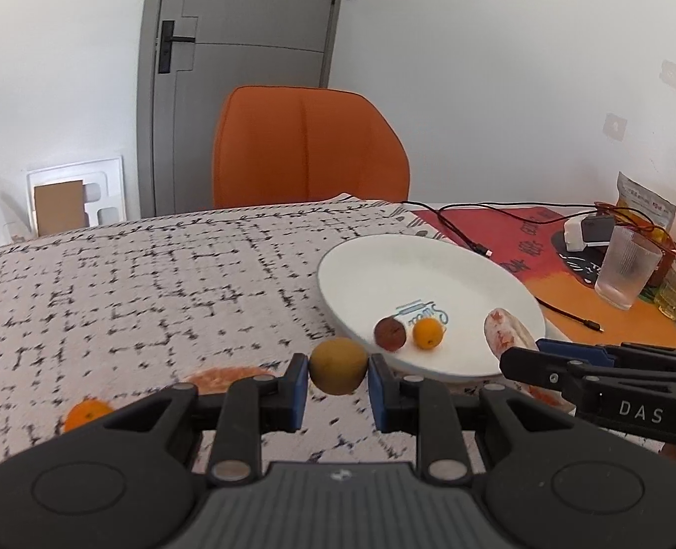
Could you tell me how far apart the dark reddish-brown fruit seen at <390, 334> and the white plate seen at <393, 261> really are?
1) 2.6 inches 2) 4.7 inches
2
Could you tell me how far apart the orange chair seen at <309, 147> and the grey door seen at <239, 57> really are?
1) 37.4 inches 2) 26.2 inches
1
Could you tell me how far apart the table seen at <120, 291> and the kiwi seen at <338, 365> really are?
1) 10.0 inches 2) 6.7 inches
1
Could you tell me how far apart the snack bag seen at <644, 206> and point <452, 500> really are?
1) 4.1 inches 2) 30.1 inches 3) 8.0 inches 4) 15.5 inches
2
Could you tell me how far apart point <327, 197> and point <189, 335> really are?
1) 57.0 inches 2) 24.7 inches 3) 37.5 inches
2
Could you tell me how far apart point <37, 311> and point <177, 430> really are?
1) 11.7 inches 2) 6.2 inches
1
